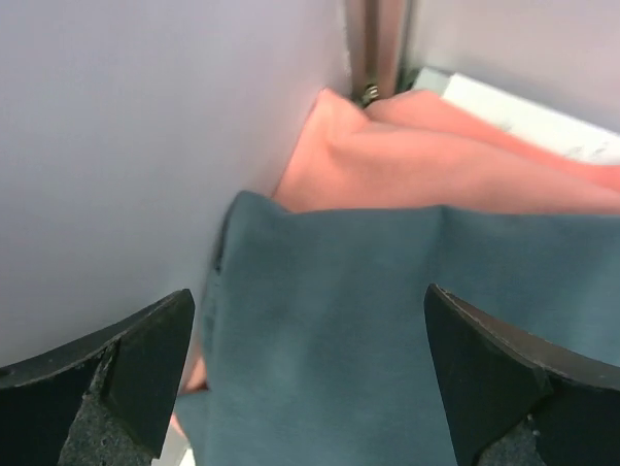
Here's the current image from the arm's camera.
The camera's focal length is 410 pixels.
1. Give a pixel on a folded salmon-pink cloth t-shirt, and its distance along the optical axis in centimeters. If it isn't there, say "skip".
(x=440, y=155), 21.1 centimeters
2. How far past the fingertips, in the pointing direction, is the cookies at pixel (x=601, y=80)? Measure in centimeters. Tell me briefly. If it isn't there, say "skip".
skip
